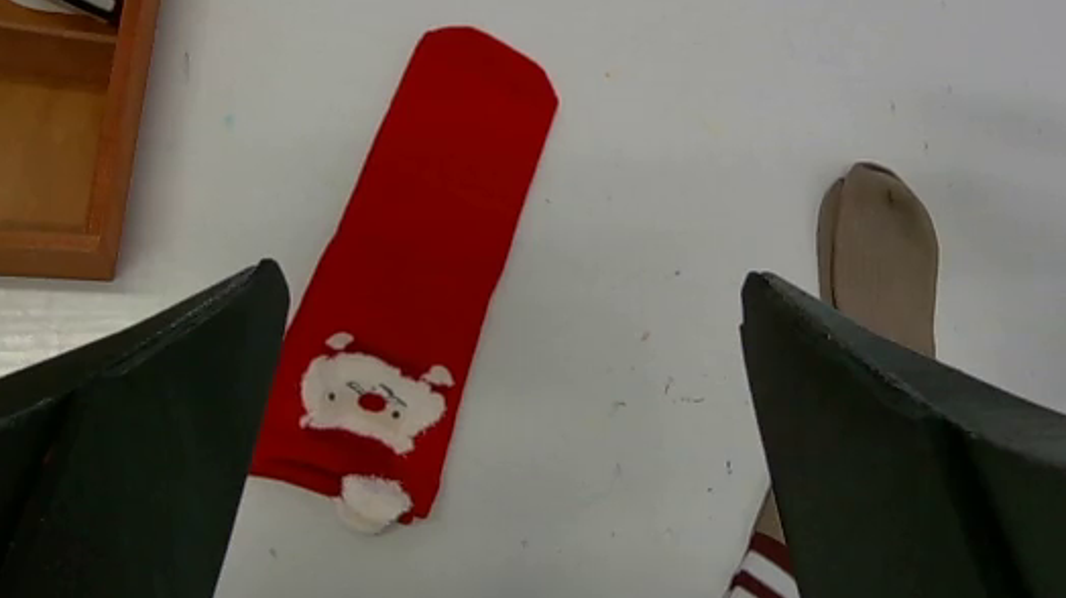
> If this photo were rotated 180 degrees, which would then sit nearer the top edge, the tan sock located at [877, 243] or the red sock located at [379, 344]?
the red sock
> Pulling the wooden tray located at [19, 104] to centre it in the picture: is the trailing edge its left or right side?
left
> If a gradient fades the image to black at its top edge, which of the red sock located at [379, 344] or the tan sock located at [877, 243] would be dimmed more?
the tan sock
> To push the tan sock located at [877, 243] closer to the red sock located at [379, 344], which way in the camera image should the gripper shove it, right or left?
left
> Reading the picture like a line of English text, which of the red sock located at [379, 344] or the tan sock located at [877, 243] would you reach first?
the red sock
